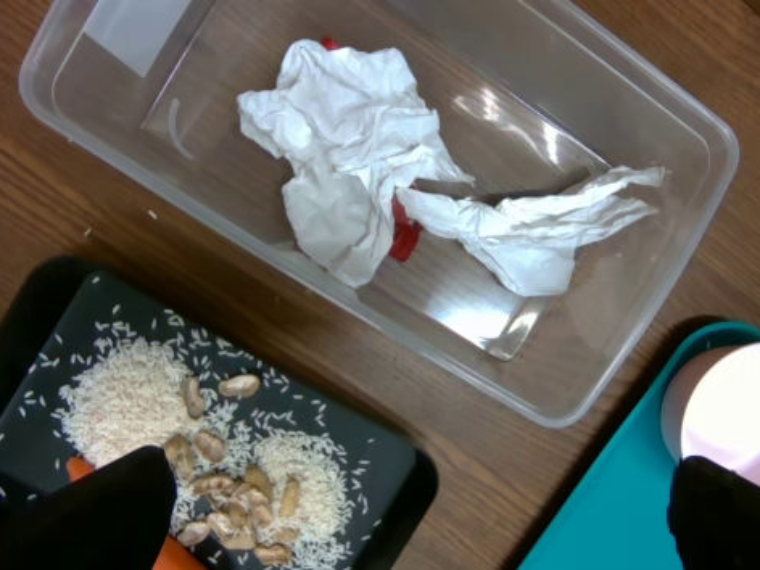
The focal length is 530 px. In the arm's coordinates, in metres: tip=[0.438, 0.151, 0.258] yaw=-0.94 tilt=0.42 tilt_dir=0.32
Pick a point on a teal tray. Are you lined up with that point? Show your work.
Teal tray: pixel (606, 540)
Spot straight below the gripper: (372, 324)
Error right in the image ~ 0.174 m
Error up in the image ~ -0.164 m
Image right, in the arm's axes = (cos(yaw), sin(yaw)) = (cos(-0.94), sin(-0.94)) = (0.590, -0.808)
Image up, in the arm's axes = (-sin(yaw), cos(yaw)) = (0.808, 0.590)
Move = error right * image right + error up * image up = 0.174 * (0.590, -0.808) + (-0.164) * (0.808, 0.590) = (-0.030, -0.237) m
Target = tip + move = (0.438, 0.151) + (-0.030, -0.237) = (0.408, -0.086) m
Distance to move = sqrt((-0.030)**2 + (-0.237)**2) = 0.239 m
Lined up (within 0.02 m)? 0.239 >= 0.02, so no
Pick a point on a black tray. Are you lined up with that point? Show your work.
Black tray: pixel (70, 297)
Spot straight below the gripper: (372, 324)
Error right in the image ~ -0.190 m
Error up in the image ~ 0.015 m
Image right, in the arm's axes = (cos(yaw), sin(yaw)) = (cos(-0.94), sin(-0.94)) = (0.590, -0.808)
Image up, in the arm's axes = (-sin(yaw), cos(yaw)) = (0.808, 0.590)
Move = error right * image right + error up * image up = -0.190 * (0.590, -0.808) + 0.015 * (0.808, 0.590) = (-0.100, 0.162) m
Target = tip + move = (0.438, 0.151) + (-0.100, 0.162) = (0.338, 0.313) m
Distance to move = sqrt((-0.100)**2 + 0.162**2) = 0.190 m
Lined up (within 0.02 m)? 0.190 >= 0.02, so no
